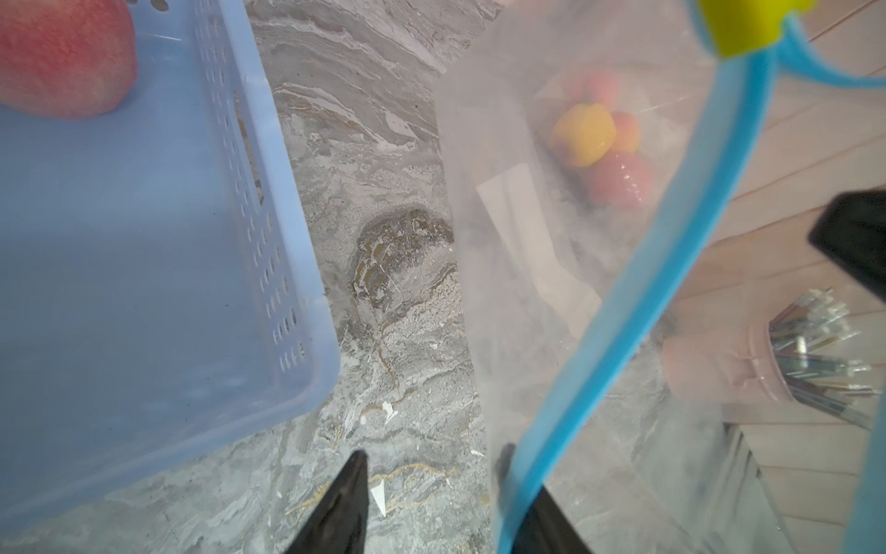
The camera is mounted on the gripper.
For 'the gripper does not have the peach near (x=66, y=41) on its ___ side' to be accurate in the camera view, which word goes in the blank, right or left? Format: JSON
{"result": "right"}
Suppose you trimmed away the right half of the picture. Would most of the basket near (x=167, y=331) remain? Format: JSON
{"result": "yes"}
